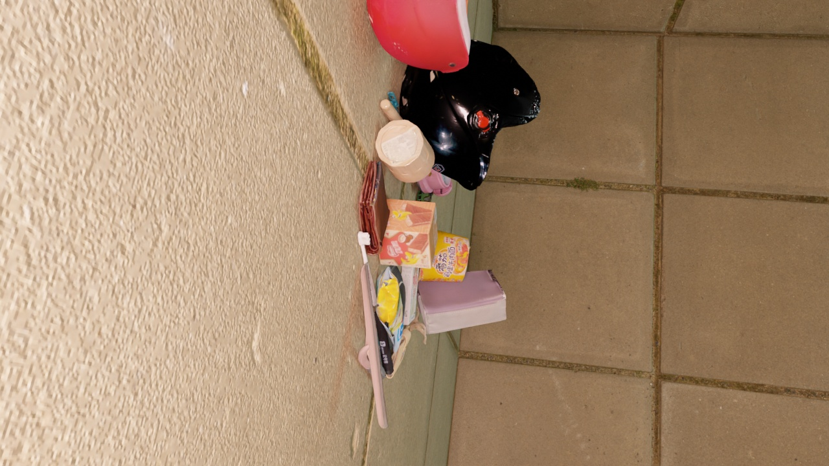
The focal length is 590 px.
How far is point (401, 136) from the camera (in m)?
0.955
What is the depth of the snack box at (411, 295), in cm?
131.2
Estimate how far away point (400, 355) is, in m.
1.226
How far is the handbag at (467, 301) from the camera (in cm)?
144.1
